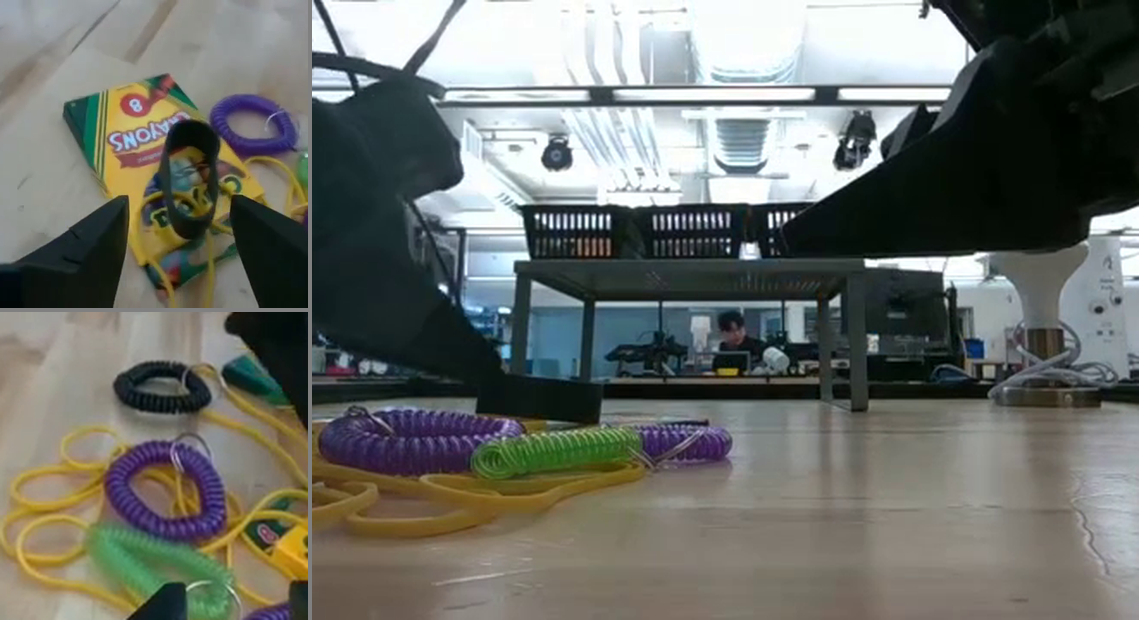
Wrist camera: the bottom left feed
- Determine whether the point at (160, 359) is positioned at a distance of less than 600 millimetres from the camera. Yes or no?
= yes
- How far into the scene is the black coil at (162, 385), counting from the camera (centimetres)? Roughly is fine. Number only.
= 32
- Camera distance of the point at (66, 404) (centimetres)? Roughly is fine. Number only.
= 29
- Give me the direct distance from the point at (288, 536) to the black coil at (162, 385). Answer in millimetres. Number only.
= 131
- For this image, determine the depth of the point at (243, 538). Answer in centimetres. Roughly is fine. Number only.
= 23
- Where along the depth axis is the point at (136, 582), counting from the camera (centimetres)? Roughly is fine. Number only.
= 20
